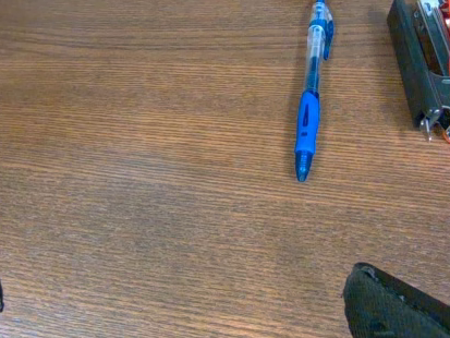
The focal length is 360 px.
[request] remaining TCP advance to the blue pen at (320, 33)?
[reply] About 17.4 centimetres.
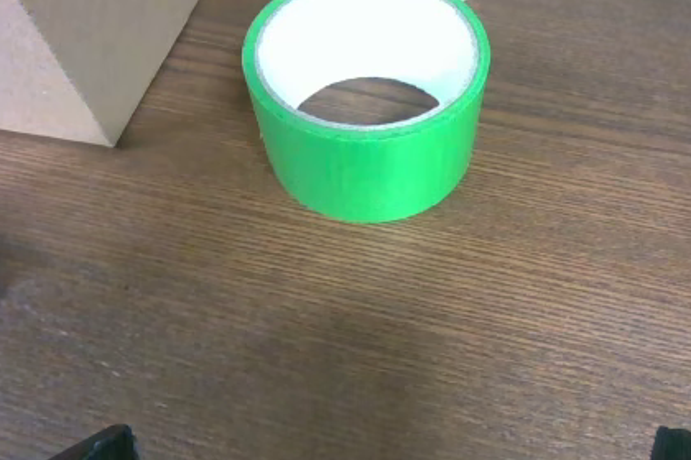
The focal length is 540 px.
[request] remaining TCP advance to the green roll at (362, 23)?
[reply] About 17.3 centimetres.
